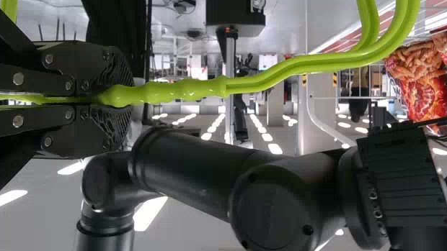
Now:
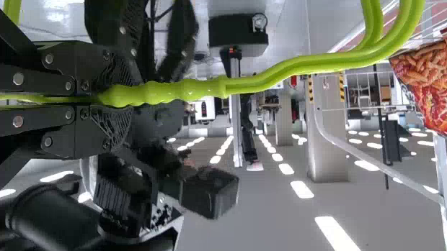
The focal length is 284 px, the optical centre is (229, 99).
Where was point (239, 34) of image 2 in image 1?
[236, 14]
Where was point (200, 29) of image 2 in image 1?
[197, 6]
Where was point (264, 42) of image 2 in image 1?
[261, 23]
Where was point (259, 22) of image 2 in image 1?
[258, 2]
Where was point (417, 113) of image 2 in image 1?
[402, 105]
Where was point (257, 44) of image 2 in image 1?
[254, 24]
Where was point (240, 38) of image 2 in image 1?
[237, 18]
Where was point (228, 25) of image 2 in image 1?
[226, 4]
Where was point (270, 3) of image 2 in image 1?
out of view
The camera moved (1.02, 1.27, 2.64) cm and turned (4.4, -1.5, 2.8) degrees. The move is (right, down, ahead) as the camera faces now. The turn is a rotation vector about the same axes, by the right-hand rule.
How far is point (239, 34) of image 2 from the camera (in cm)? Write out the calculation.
In image 1: (236, 14)
Lens distortion: small
With the camera's turn undone = (236, 14) rotated by (-4.4, 1.5, -2.8) degrees = (240, 37)
Shift in y = 37 - 34 = 3 px, too small to triangulate
Depth by eye ≈ 273.9 cm
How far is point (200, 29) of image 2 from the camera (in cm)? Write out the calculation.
In image 1: (197, 6)
Lens distortion: small
With the camera's turn undone = (197, 6) rotated by (-4.4, 1.5, -2.8) degrees = (201, 31)
Shift in y = 31 - 29 = 2 px, too small to triangulate
Depth by eye ≈ 316.0 cm
